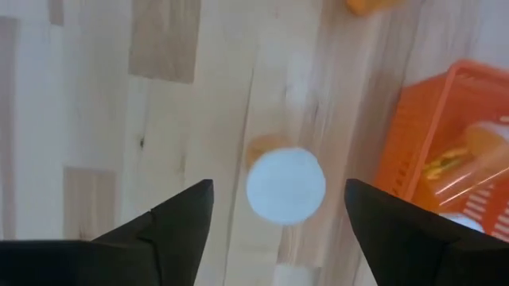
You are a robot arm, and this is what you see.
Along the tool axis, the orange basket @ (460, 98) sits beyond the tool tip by 11 cm.
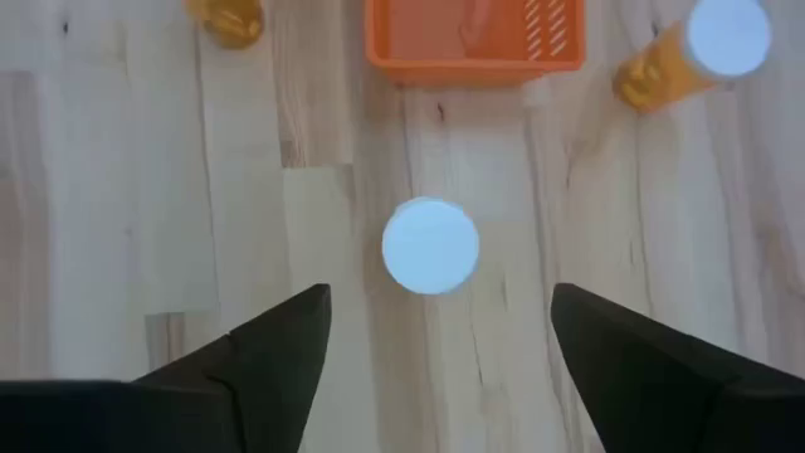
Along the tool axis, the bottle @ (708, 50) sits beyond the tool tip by 13 cm.
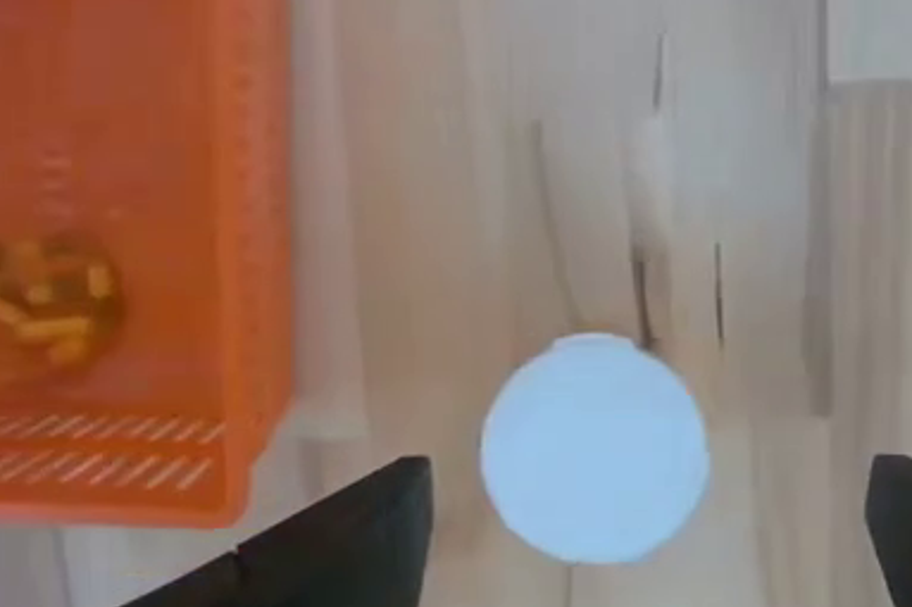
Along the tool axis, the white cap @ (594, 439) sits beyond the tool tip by 4 cm.
